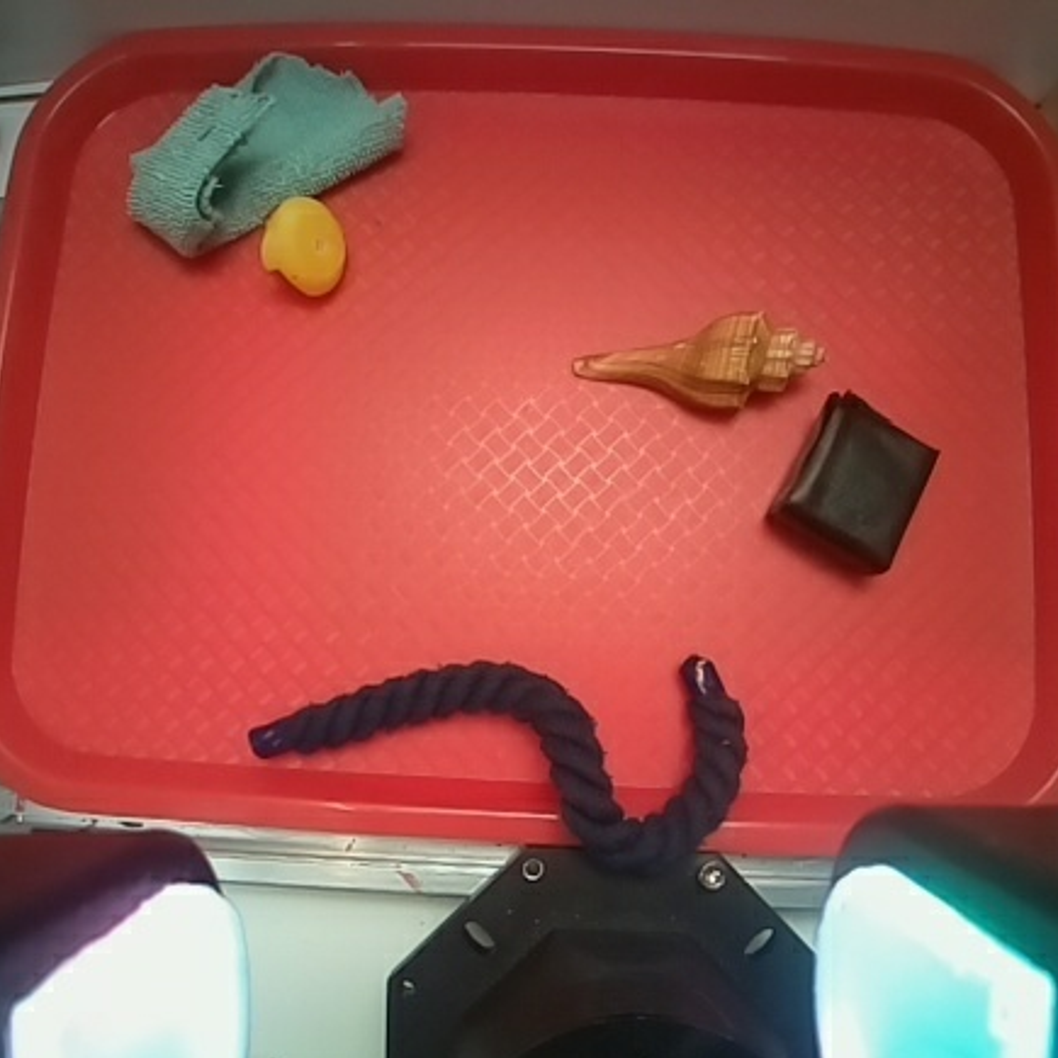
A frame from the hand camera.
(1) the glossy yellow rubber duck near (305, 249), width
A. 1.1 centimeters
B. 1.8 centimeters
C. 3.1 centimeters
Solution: C.
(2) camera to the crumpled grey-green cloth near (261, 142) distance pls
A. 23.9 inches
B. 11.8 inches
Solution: B.
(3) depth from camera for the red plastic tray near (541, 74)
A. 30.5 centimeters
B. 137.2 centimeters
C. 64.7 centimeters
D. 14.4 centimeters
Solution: A.
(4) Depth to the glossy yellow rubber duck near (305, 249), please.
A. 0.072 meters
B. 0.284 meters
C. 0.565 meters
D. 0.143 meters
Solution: B.
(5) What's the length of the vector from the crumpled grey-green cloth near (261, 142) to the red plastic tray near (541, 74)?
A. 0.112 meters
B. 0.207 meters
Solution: A.
